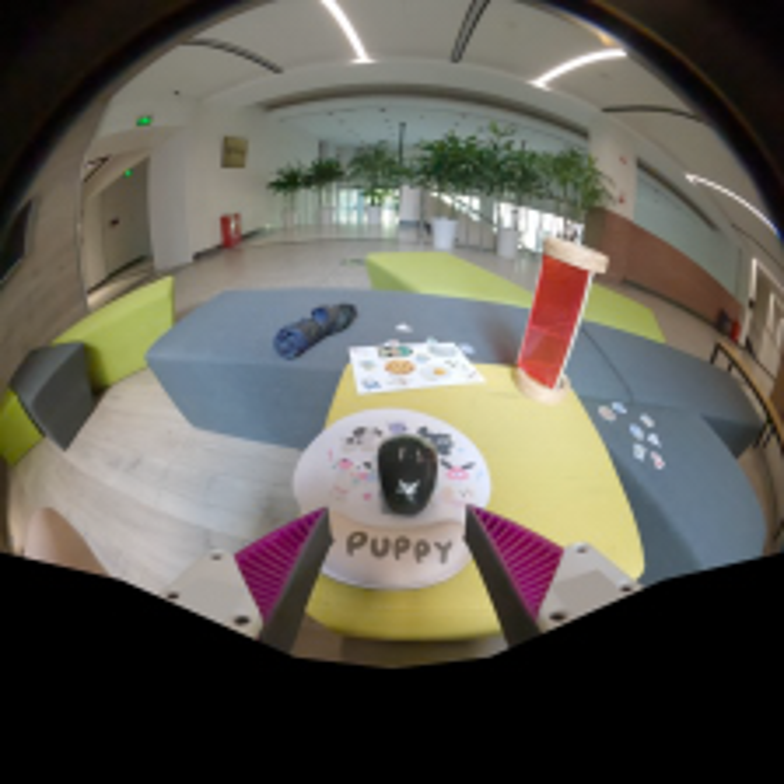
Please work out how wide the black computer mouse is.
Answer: About 5.2 centimeters, judging by the image.
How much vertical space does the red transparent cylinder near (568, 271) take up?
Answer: I'd say 24.5 centimeters.
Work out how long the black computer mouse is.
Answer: Probably 8.0 centimeters.
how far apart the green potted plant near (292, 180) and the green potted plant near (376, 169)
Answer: 173.0 centimeters or so.
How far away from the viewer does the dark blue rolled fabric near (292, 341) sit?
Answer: About 60.5 centimeters from the camera.
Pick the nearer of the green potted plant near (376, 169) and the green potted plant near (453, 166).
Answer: The green potted plant near (453, 166) is closer.
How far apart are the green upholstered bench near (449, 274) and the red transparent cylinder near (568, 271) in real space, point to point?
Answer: My estimate is 88.5 centimeters.
